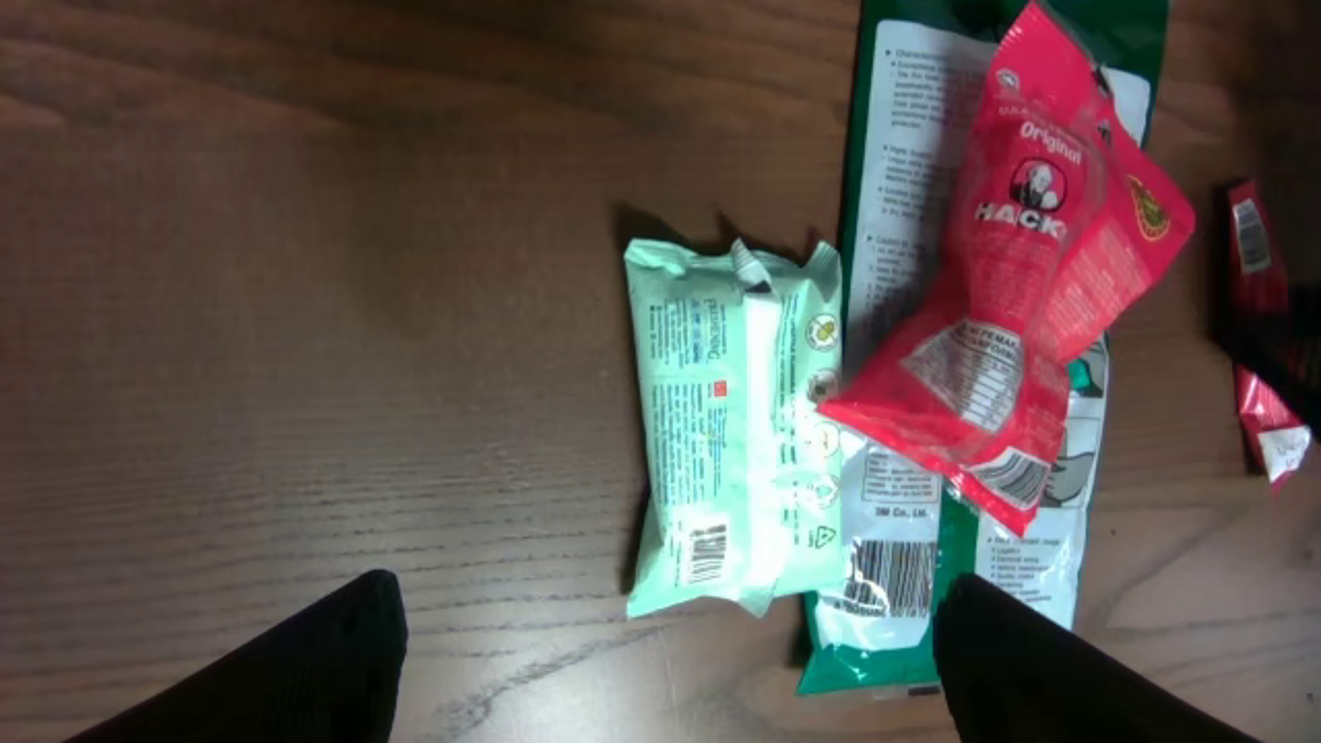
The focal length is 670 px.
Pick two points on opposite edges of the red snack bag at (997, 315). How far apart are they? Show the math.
Physical span: about 14.4 cm
Endpoints: (917, 461), (1111, 109)
Apparent span = sqrt((1111 - 917)^2 + (461 - 109)^2) = 402 px
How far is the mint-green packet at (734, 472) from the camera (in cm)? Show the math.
Physical span: about 12.6 cm
Endpoints: (733, 246), (735, 598)
Apparent span = sqrt((735 - 733)^2 + (598 - 246)^2) = 352 px
Depth = focal length * physical span / apparent span = 670 * 12.6 / 352 = 24.0 cm
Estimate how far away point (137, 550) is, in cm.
20.3
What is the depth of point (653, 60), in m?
0.231
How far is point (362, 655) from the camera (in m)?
0.085
